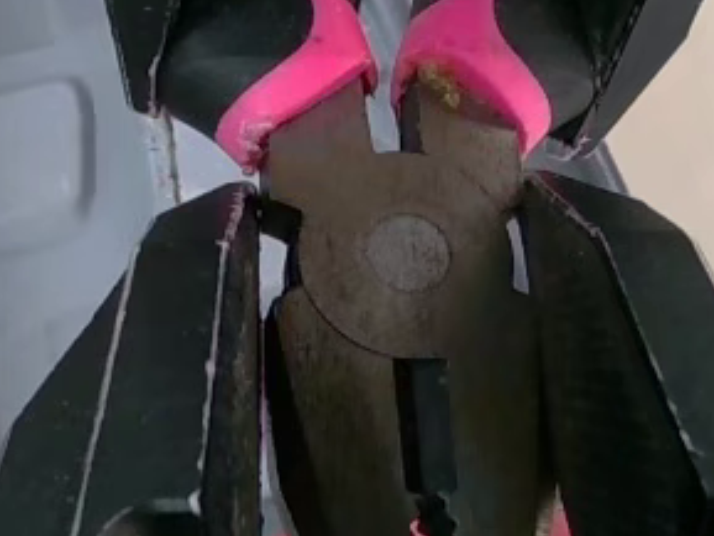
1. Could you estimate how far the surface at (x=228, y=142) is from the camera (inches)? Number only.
3.8
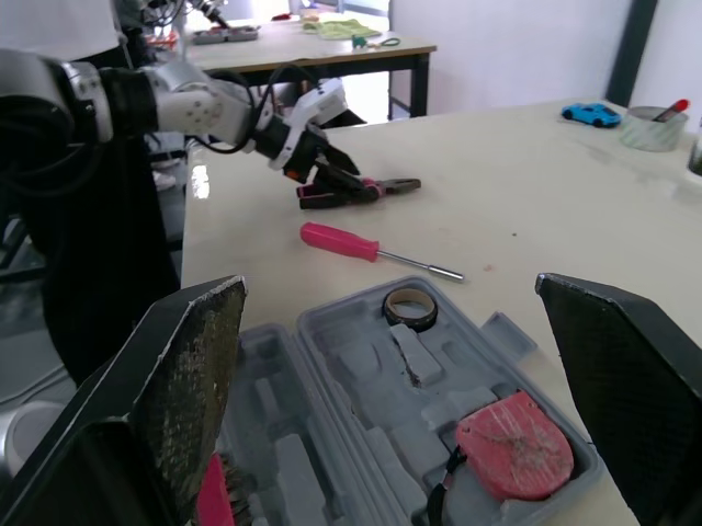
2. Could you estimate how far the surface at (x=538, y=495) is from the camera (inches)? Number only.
8.8
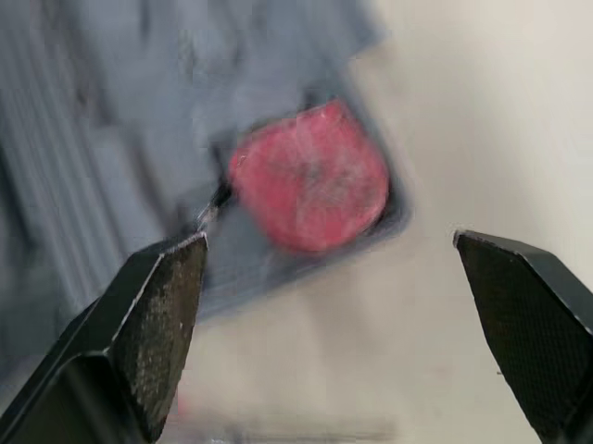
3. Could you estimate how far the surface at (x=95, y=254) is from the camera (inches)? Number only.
5.6
